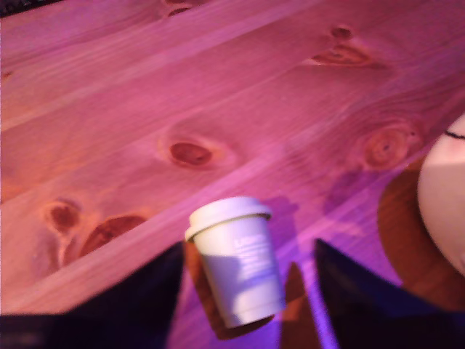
For the cup, is its width over 1.3 cm? (Y/N)
Y

What's the distance to the cup from the camera position (centimeters)? Number only.
11.7

How long would the cup be if I held it up to a ruler (centimeters)? Number only.
4.2

